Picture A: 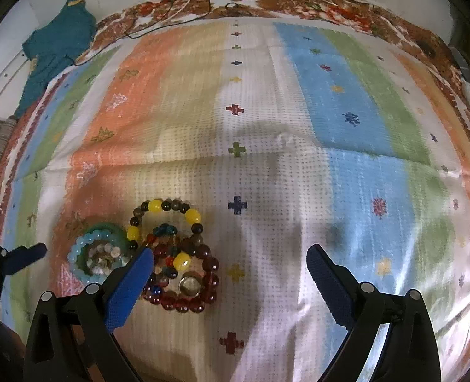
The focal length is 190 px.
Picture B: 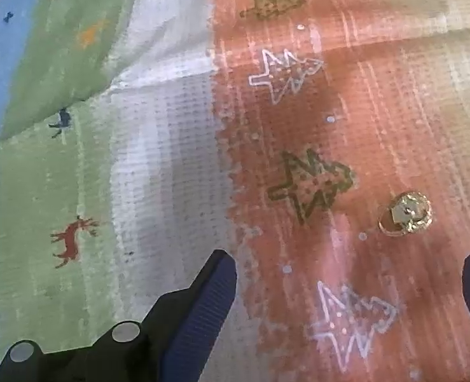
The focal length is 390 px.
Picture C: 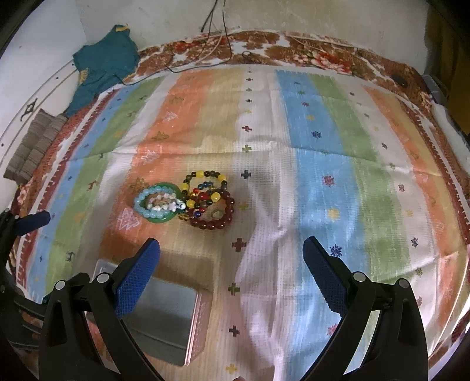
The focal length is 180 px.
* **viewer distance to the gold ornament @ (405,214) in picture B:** 16.6 cm
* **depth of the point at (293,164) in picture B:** 18.9 cm
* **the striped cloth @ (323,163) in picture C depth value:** 28.5 cm
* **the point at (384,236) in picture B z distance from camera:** 16.5 cm
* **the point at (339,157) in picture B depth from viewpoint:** 18.4 cm
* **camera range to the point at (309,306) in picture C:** 18.0 cm
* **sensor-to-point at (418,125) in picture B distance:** 17.8 cm
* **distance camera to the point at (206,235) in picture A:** 15.8 cm
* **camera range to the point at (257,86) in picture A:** 21.8 cm
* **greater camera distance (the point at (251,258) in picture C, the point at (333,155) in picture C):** The point at (333,155) in picture C
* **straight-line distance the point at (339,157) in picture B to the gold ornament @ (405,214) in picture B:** 4.3 cm
